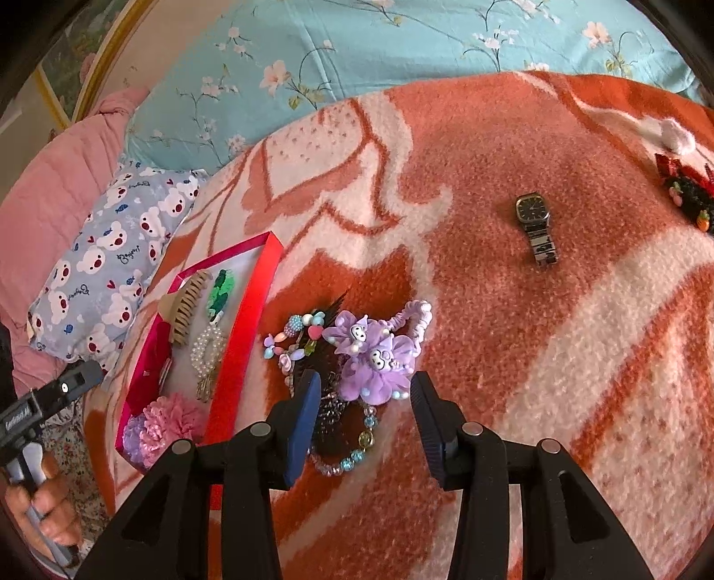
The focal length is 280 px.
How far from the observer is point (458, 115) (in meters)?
0.286

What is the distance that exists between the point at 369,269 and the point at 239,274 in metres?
0.169

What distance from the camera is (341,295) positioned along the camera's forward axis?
0.798 feet

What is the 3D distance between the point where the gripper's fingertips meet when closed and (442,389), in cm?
4.9

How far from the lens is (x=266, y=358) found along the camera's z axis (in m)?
0.222

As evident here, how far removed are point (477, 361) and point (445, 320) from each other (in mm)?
39

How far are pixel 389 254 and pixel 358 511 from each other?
0.675 ft

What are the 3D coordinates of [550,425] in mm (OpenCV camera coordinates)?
(90, 57, 101)

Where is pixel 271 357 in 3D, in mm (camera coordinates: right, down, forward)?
(-77, 43, 222)

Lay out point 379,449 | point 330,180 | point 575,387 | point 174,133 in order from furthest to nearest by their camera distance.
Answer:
point 174,133
point 330,180
point 379,449
point 575,387

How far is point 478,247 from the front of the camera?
0.196m

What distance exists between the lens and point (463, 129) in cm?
27.2

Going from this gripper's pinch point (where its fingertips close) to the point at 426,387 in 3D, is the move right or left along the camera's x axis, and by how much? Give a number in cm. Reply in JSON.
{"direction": "right", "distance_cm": 2.4}

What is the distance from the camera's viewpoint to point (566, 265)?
143 mm

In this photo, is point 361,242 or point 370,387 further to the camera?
point 361,242

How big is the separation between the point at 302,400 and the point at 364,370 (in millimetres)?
68

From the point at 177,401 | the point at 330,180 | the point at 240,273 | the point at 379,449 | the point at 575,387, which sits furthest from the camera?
the point at 330,180

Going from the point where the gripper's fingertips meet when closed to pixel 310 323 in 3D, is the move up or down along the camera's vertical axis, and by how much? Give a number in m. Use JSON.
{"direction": "up", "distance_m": 0.024}

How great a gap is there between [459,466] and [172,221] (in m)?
0.687

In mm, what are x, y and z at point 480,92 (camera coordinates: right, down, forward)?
(161, -293, 266)

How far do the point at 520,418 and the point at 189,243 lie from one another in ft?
1.893

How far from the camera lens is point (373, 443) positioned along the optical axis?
148mm

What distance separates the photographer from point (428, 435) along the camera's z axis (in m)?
0.083

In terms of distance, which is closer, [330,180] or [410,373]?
[410,373]

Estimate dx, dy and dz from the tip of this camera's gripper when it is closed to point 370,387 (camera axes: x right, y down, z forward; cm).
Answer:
(0.3, 1.1, 2.7)

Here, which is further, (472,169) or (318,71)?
(318,71)

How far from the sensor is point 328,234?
29.3cm
